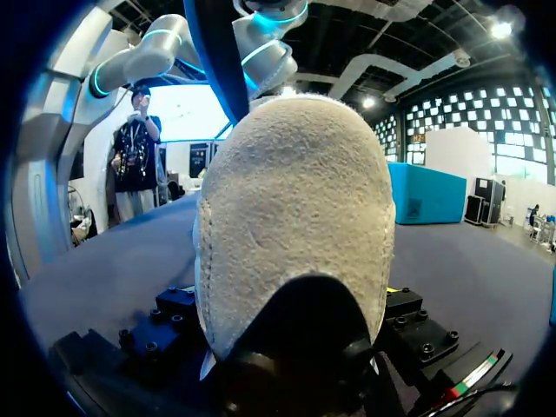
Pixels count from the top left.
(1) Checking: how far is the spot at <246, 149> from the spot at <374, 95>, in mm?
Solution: In the real scene, the spot at <246, 149> and the spot at <374, 95> are separated by 7242 mm, point to point.
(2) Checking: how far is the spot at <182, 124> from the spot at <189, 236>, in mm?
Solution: In the real scene, the spot at <182, 124> and the spot at <189, 236> are separated by 1865 mm, point to point.
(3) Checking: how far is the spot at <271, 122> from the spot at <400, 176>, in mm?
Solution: In the real scene, the spot at <271, 122> and the spot at <400, 176> are separated by 412 mm, point to point.
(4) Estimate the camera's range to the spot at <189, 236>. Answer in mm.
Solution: The image puts the spot at <189, 236> at a depth of 261 mm.
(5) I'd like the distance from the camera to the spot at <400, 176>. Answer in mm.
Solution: The spot at <400, 176> has a depth from the camera of 367 mm.
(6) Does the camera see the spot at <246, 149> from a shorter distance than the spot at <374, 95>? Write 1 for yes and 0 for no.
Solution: 1
